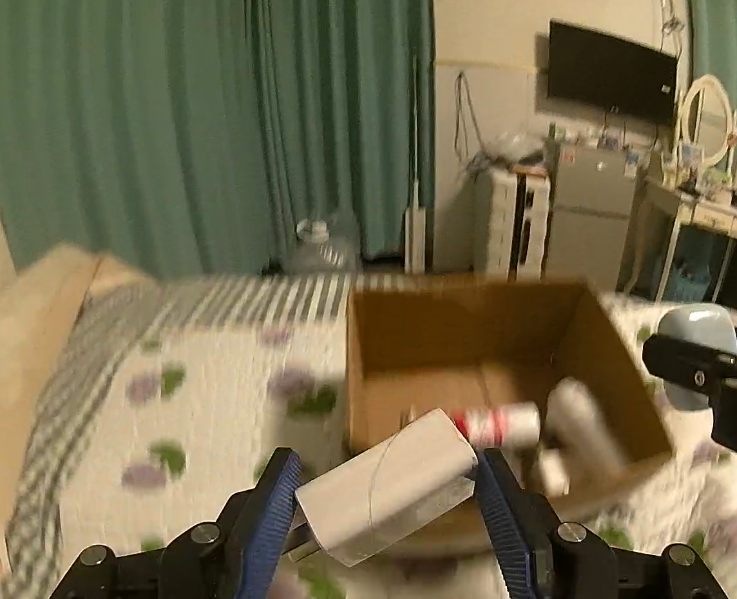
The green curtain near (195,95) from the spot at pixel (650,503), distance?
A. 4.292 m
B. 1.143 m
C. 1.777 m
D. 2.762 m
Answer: C.
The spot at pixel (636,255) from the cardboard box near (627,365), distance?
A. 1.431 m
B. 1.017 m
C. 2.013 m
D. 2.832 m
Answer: C.
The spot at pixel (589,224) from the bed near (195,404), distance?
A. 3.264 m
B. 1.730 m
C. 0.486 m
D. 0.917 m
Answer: B.
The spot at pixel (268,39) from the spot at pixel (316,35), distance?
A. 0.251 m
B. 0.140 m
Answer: A.
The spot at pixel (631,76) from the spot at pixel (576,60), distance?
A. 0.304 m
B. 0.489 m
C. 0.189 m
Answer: A.
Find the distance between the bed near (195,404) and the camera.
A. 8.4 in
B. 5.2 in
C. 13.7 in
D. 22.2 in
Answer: C.
